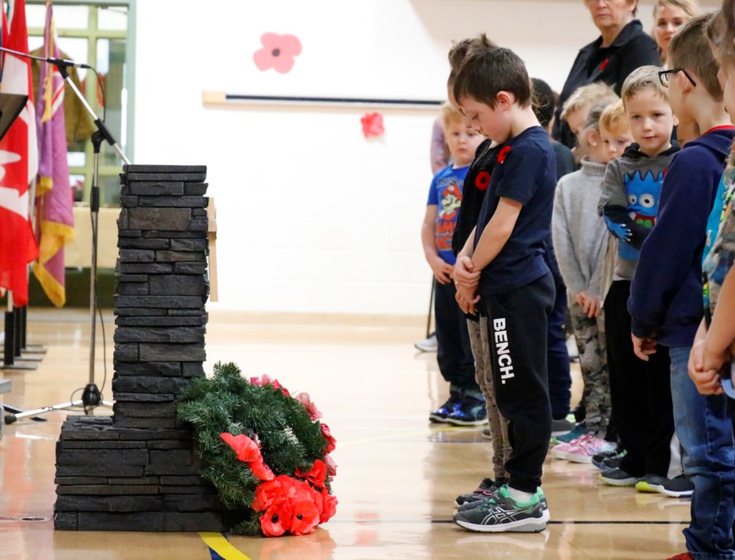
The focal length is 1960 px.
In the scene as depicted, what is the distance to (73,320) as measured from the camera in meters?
14.6

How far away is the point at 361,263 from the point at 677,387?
11270mm

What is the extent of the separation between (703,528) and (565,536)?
0.77 metres

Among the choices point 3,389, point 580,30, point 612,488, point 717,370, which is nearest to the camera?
point 717,370

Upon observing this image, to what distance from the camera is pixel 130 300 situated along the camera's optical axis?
460 centimetres

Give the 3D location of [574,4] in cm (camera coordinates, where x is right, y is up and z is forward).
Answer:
(163, 218, 1546)

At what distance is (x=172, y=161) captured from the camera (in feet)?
49.2

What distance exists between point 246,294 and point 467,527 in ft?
35.0

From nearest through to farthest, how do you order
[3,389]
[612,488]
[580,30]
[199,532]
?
1. [199,532]
2. [612,488]
3. [3,389]
4. [580,30]

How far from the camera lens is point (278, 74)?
1512 centimetres

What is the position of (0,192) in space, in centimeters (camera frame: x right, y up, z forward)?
(-153, 36, 816)

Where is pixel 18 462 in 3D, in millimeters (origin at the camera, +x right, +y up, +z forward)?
(-1031, -540, 5789)

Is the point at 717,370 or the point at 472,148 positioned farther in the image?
the point at 472,148

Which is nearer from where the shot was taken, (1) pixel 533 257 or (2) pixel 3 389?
(1) pixel 533 257

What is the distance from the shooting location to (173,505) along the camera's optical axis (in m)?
4.52

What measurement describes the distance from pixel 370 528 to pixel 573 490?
3.56 ft

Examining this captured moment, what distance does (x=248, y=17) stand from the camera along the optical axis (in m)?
15.1

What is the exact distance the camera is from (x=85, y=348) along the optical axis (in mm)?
11586

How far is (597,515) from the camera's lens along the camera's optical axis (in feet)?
16.5

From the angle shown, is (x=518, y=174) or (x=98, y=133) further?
(x=98, y=133)

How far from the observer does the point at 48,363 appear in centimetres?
1018

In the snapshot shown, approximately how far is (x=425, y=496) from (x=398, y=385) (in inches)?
166

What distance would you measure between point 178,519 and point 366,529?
1.50 feet
